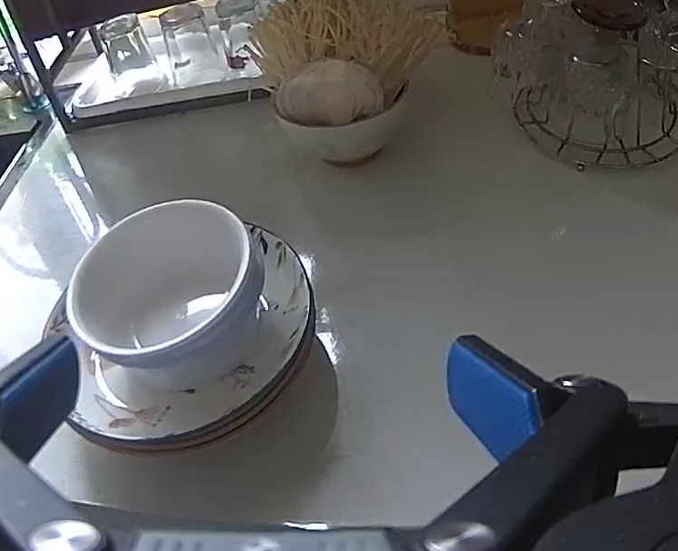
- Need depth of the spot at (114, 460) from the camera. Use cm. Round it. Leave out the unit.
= 42
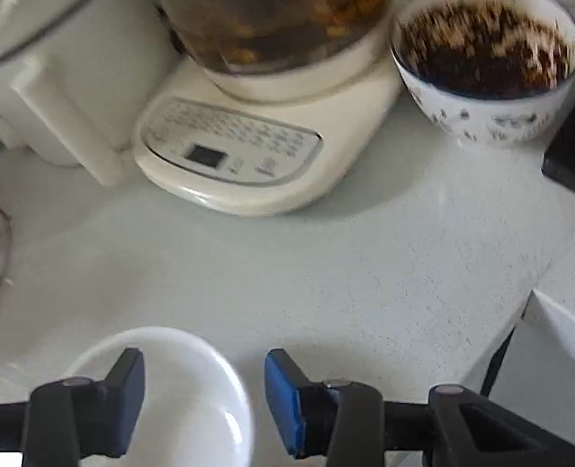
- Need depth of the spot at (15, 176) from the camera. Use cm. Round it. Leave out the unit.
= 45
